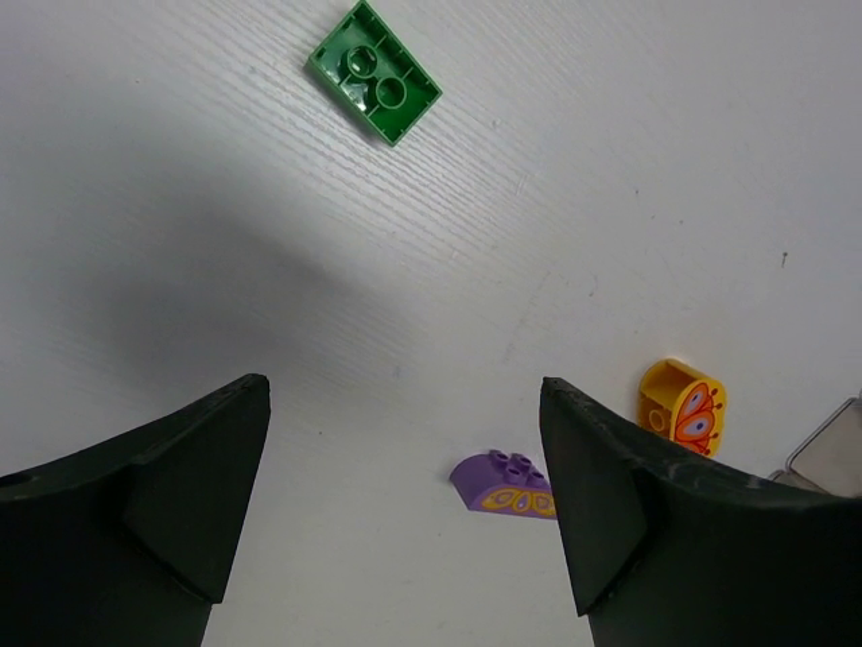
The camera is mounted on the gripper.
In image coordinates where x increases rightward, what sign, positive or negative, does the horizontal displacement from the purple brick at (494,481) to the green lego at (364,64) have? negative
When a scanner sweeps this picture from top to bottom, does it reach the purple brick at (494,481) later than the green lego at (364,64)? yes
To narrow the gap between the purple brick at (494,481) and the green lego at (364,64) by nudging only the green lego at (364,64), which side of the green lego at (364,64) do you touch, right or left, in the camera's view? left
